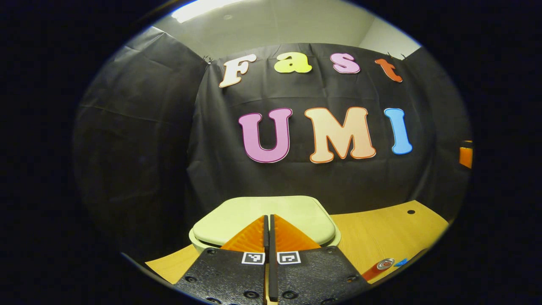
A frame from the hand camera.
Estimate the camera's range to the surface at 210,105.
76.4 centimetres
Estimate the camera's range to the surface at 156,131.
48.1 centimetres
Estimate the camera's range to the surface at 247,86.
69.6 centimetres
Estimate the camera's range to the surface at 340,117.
57.6 centimetres
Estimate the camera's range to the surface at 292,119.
63.2 centimetres
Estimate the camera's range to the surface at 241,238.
9.7 centimetres
